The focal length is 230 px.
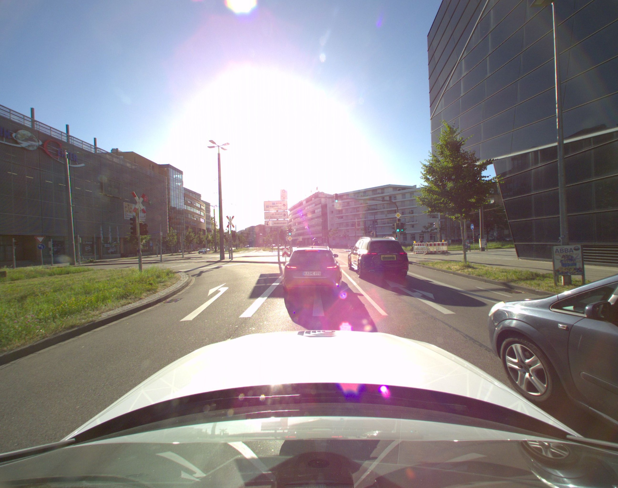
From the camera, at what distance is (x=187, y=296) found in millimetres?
7553

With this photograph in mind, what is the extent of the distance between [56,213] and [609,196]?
6597 centimetres

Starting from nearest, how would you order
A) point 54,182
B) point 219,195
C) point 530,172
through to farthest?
point 530,172 → point 219,195 → point 54,182

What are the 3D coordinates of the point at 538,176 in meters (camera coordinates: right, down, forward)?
(11.99, -3.48, 12.28)

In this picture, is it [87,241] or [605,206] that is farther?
[87,241]

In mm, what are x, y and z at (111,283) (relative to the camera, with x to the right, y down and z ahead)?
(-8771, 1757, 10040)

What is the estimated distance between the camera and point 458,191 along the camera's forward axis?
10731mm

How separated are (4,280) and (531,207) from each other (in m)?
30.4

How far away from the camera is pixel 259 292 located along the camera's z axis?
739 cm

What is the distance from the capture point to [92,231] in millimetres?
47598

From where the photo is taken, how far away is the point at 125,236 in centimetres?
5572

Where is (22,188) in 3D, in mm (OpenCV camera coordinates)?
(-45708, -8394, 36312)

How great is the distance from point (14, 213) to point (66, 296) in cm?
4707

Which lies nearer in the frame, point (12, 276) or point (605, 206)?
point (605, 206)

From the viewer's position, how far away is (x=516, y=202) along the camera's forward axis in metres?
13.6

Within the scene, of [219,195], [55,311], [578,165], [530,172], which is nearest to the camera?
[55,311]

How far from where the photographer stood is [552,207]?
1162 centimetres

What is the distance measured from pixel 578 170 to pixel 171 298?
17.4m

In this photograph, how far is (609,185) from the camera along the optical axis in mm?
9300

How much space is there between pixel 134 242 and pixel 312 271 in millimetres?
55614

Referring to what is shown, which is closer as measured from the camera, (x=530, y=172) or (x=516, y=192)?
(x=530, y=172)

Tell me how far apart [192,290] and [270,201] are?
1219 centimetres

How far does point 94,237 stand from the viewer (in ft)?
132
